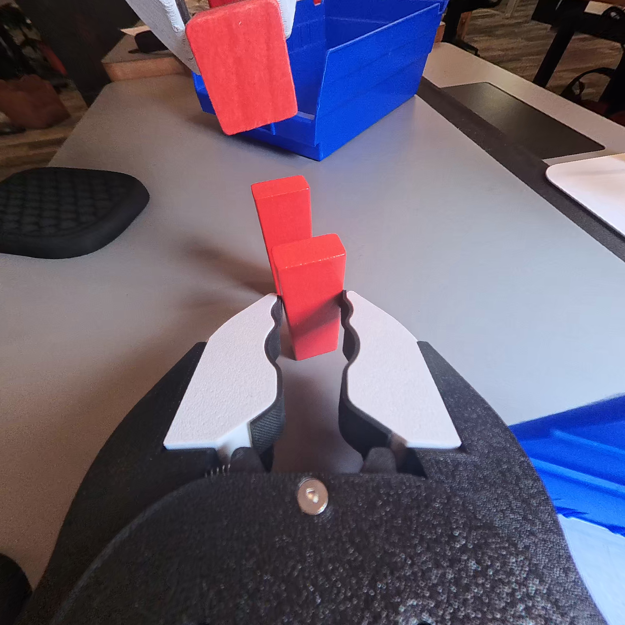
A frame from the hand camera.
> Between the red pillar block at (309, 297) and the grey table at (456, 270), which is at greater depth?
The grey table.
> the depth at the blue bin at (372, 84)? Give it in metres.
0.319 meters.
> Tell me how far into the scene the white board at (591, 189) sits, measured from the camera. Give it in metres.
0.266 meters.
